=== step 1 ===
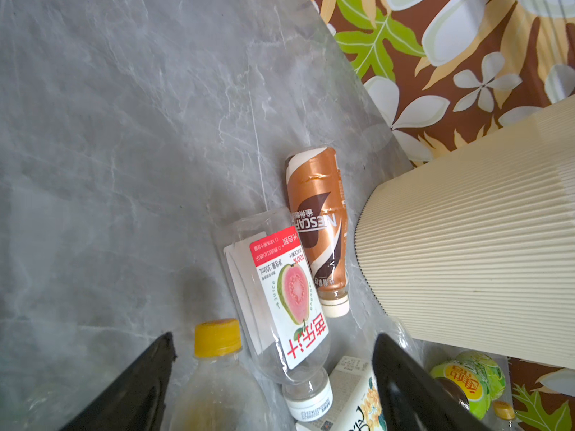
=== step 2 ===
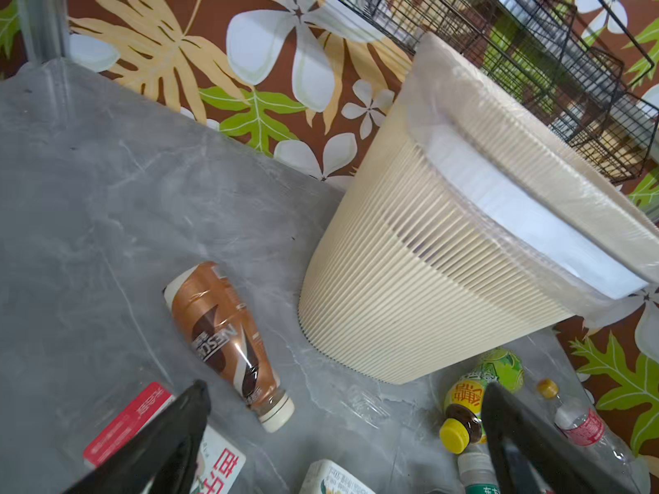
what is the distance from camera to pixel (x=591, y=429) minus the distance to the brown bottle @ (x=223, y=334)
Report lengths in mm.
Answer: around 177 millimeters
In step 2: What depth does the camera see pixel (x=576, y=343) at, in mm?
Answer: around 705 millimeters
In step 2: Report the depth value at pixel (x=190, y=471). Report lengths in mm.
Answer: around 87 millimeters
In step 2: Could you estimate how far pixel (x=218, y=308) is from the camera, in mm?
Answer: around 261 millimeters
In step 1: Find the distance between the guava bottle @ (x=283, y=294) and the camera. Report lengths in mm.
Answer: around 187 millimeters
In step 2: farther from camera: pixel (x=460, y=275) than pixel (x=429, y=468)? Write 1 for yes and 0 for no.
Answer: 0
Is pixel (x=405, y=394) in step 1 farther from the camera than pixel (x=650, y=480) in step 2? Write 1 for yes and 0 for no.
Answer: 0
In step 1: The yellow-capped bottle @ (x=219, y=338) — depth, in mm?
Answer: around 149 millimeters
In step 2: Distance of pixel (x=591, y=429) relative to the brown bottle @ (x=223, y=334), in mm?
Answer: around 592 millimeters
